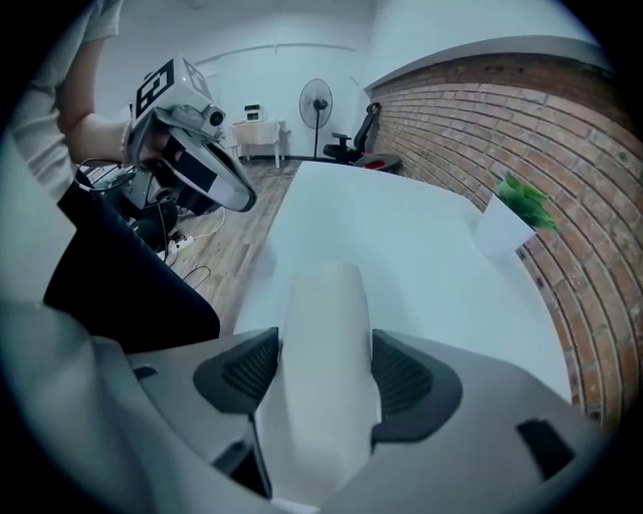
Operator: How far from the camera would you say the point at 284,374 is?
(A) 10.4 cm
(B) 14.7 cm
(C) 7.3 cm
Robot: C
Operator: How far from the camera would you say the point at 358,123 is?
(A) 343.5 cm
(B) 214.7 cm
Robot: B
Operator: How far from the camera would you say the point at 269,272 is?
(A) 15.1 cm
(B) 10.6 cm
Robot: A
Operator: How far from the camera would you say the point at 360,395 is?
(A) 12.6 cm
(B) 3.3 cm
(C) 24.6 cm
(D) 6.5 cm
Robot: D
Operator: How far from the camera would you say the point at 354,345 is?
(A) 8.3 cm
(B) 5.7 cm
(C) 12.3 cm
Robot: A
